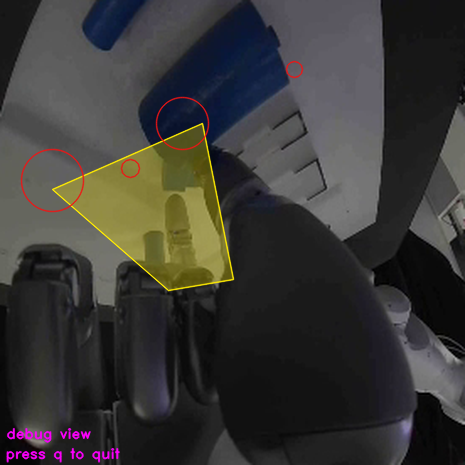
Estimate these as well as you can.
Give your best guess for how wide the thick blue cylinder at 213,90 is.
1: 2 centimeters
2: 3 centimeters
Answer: 2
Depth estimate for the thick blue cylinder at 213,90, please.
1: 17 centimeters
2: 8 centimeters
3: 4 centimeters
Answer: 2
